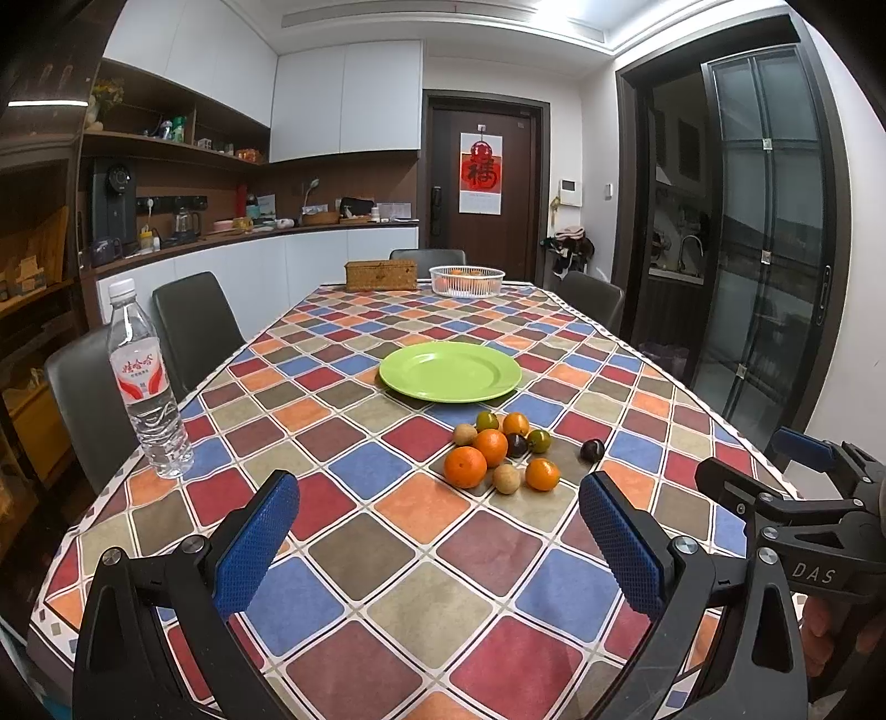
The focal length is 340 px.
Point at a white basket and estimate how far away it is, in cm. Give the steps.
Location: (467, 280)
Edge pixels: (430, 280), (501, 283)
Apparent size = √((501 - 430)² + (283 - 280)²) = 71 px
Physical size ≈ 23.9 cm
Depth = focal length · physical size / apparent size = 340 · 23.9 / 71 = 114.5 cm
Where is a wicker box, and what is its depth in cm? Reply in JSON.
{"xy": [381, 276], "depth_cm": 114.9}
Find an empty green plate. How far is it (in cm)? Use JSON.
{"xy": [450, 370], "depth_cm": 55.8}
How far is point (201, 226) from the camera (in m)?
1.368
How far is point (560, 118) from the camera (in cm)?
196.9
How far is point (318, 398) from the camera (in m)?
0.475
